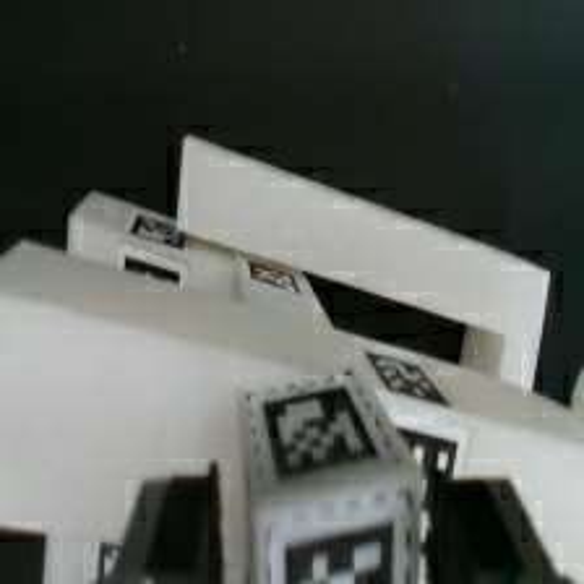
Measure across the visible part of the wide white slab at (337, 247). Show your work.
Real span ≈ 16.8 cm
Endpoints: (181, 183), (540, 331)
Span in pixels = √((540 − 181)² + (331 − 183)²) = 388 px
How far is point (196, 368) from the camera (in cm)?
9.7
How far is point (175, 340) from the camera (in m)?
0.095
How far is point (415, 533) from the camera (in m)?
0.069
